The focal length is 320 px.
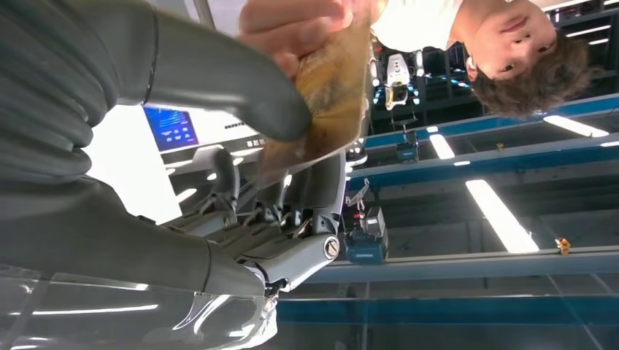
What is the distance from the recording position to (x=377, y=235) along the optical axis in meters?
2.173

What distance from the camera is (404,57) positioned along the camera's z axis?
400.0cm
